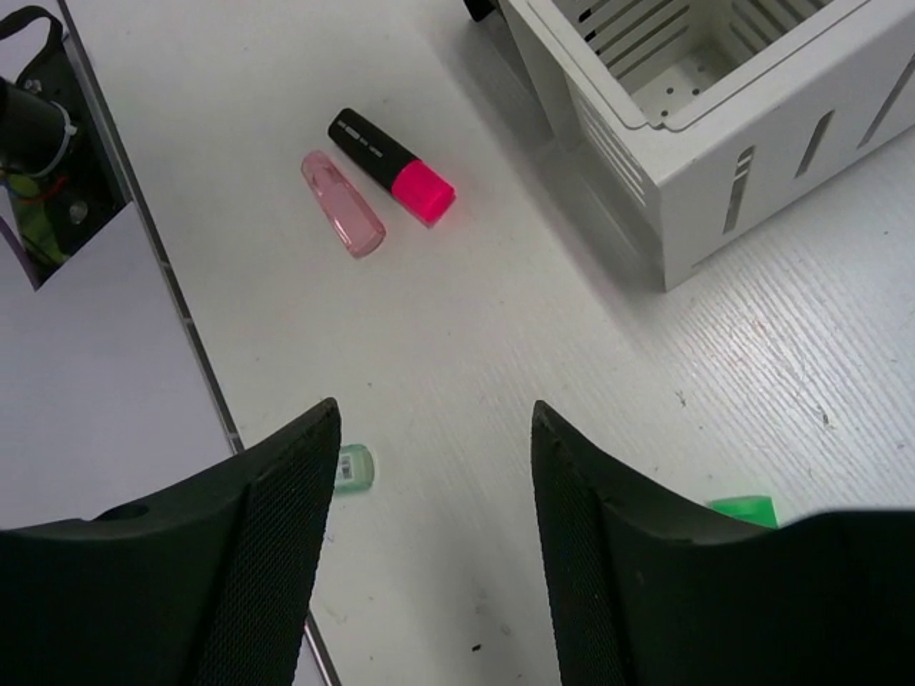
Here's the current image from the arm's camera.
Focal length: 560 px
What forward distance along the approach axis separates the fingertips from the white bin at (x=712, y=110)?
about 8.1 cm
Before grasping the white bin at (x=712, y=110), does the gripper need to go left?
no
